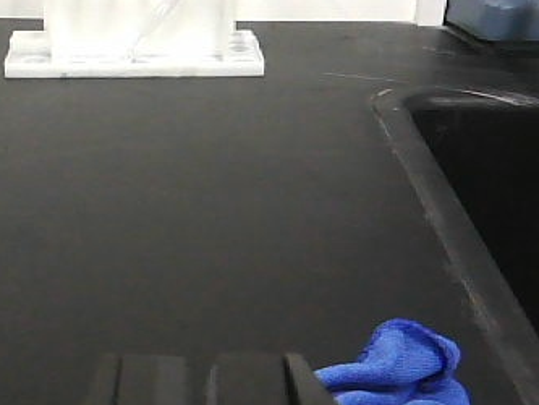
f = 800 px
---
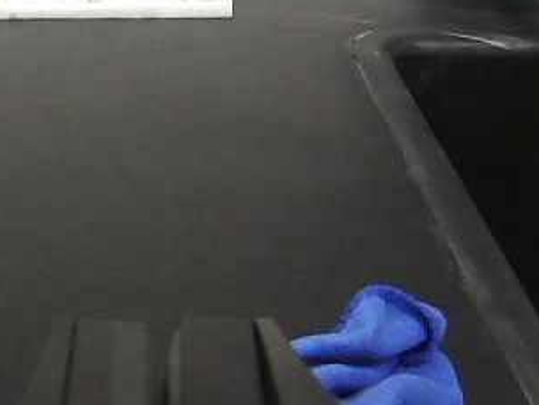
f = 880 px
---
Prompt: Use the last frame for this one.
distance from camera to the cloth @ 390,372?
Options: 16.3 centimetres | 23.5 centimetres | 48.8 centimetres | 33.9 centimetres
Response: 33.9 centimetres

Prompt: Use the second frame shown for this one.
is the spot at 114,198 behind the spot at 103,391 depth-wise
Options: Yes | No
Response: Yes

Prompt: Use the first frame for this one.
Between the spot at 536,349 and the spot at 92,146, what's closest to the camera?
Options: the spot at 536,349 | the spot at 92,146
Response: the spot at 536,349

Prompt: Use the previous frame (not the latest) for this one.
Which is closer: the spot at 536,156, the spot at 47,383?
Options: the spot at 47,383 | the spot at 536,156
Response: the spot at 47,383

